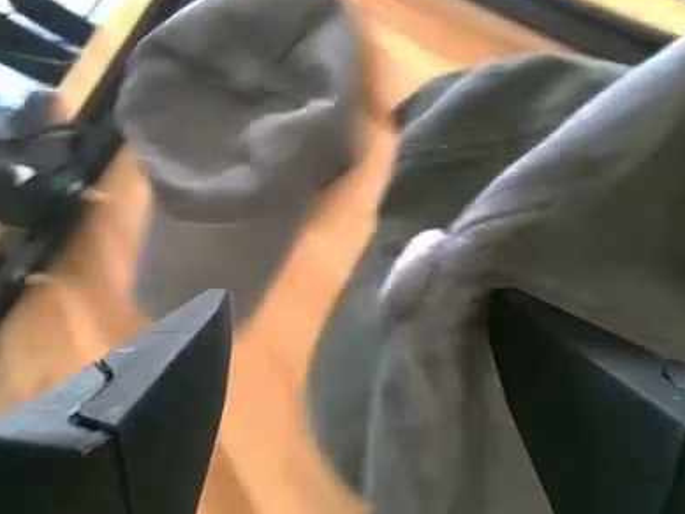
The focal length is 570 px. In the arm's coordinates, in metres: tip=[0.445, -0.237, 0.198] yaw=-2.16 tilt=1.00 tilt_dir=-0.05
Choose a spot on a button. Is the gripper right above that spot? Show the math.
Button: pixel (421, 275)
Spot straight below the gripper: (627, 410)
Error right in the image ≈ 0.014 m (measured in the arm's xy plane; from this camera angle, the point appears left of the landing spot)
Error up in the image ≈ 0.003 m
Image right, in the arm's axes = (cos(yaw), sin(yaw)) = (cos(-2.16), sin(-2.16)) = (-0.556, -0.831)
Image up, in the arm's axes = (-sin(yaw), cos(yaw)) = (0.831, -0.556)
Move = error right · image right + error up · image up = 0.014 · (-0.556, -0.831) + 0.003 · (0.831, -0.556) = (-0.005, -0.013) m
Goal = tip + move = (0.445, -0.237) + (-0.005, -0.013) = (0.440, -0.250) m
Length of the move = √((-0.005)² + (-0.013)²) = 0.014 m
Lined up (within 0.02 m)? 0.014 < 0.02, so yes
